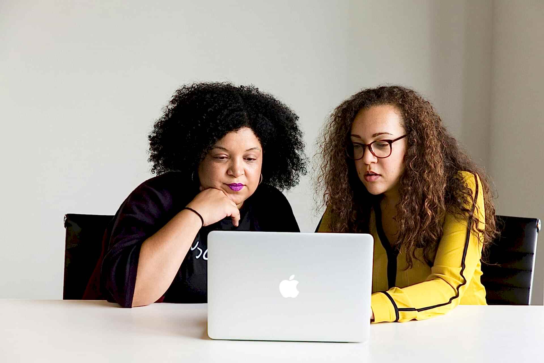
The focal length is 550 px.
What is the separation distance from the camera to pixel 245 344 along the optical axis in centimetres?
107

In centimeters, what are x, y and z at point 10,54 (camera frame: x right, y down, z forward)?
(-136, -66, 287)

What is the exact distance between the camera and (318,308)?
1.07 m

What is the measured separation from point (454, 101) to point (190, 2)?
5.34 feet

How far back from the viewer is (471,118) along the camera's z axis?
3260 millimetres

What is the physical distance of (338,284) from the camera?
106 centimetres

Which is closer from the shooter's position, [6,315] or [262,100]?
[6,315]

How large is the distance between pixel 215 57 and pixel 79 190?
1047 millimetres

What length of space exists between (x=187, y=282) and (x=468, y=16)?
8.14ft

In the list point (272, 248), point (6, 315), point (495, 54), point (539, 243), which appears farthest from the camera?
point (495, 54)

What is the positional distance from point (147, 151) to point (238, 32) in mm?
1286

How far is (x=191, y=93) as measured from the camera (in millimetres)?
1786

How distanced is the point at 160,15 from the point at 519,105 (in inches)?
78.3

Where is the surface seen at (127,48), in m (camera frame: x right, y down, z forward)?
(-0.78, -0.72, 2.99)

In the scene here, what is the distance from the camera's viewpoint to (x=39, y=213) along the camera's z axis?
292 cm

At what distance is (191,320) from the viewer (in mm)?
1242

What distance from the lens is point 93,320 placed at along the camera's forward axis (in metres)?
1.23

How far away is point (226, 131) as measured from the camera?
1615 mm

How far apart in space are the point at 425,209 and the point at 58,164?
6.87 feet

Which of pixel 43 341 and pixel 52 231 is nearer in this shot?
pixel 43 341

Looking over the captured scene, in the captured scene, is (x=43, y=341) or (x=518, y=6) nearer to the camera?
(x=43, y=341)

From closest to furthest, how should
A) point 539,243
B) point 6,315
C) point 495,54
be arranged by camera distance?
point 6,315, point 539,243, point 495,54

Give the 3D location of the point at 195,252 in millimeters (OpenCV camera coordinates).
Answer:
(-222, 205, 1593)
